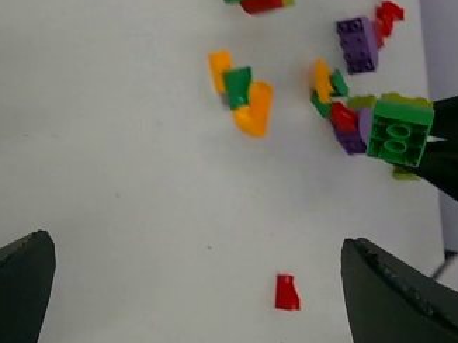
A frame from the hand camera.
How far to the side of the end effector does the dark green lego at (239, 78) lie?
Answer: Right 20 millimeters
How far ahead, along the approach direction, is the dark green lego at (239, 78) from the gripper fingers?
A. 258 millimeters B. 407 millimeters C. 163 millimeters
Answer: A.
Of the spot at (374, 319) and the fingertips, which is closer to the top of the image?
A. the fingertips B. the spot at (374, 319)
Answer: A.
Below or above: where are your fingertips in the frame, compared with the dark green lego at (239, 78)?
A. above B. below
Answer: B.
